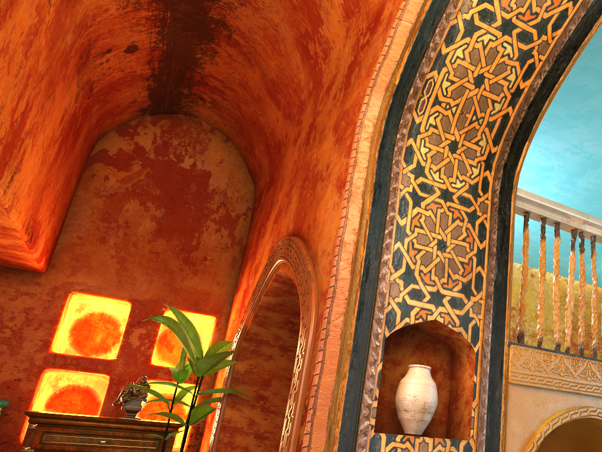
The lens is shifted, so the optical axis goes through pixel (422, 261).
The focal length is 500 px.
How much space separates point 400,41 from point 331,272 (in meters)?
1.42

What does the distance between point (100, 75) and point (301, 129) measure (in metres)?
2.17

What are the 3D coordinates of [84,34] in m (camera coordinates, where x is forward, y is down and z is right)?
(4.42, -2.01, -3.01)

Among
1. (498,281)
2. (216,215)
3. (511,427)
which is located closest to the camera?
(511,427)

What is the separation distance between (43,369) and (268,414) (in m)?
2.58

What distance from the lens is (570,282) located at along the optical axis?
380 centimetres

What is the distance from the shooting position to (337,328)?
2682 millimetres

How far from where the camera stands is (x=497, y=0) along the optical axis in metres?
2.99

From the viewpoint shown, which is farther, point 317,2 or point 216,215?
point 216,215

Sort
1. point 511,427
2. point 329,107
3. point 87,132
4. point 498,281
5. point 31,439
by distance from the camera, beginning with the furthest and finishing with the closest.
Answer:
point 87,132 > point 31,439 > point 329,107 > point 498,281 > point 511,427

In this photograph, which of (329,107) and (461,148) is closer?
(461,148)

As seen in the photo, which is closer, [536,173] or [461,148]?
[461,148]

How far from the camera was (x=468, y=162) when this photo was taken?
339 centimetres

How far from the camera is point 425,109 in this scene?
320 centimetres

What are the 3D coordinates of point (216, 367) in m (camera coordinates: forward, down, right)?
(5.29, 1.11, -2.15)

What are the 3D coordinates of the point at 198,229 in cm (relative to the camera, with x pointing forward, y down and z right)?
(665, -43, -298)

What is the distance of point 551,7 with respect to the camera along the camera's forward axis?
3.08 m

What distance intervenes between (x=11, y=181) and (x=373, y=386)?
3.28 metres

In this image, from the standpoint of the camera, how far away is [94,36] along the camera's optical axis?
4.61 m

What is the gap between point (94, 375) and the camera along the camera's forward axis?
6027 millimetres

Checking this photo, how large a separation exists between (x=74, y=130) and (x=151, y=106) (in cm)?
146

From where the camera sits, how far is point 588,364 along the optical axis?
3.51 metres

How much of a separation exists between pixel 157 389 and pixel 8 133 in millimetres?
4200
